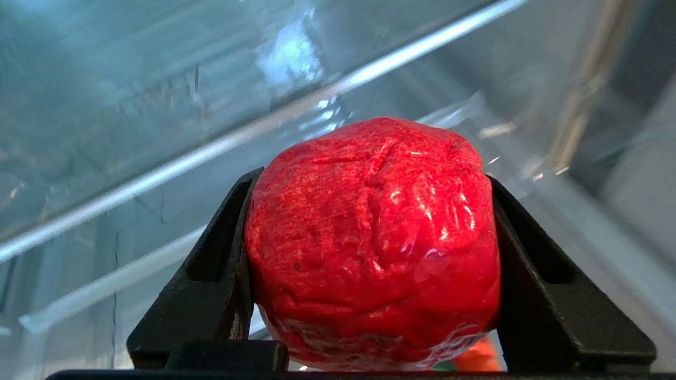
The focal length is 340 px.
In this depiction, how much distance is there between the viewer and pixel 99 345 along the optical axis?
0.314m

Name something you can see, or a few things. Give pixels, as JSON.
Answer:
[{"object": "round red fruit", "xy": [373, 239]}]

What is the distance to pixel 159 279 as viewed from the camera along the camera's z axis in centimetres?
32.7

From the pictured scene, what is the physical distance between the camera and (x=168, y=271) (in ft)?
1.072
